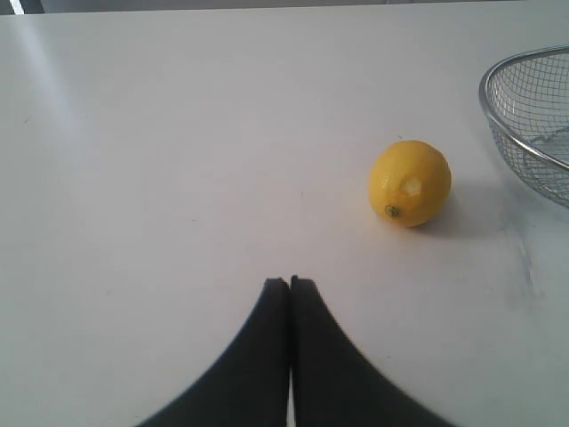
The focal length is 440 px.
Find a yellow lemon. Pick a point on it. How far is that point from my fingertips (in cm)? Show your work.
Where the fingertips would meet: at (289, 310), depth ≈ 12.0 cm
Yellow lemon: at (410, 177), depth ≈ 28.5 cm
Ahead = object depth - fingertip depth = 28.5 - 12.0 = 16.5 cm
Right of the fingertips ≈ 8.1 cm
Down from the fingertips ≈ -4.3 cm
Total distance = √(ahead² + right² + down²) = √(16.5² + 8.1² + (-4.3)²) = 18.9 cm
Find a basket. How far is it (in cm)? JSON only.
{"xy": [524, 91], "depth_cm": 40.2}
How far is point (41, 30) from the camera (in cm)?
61.0
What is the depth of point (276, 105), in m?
0.452
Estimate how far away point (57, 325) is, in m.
0.259
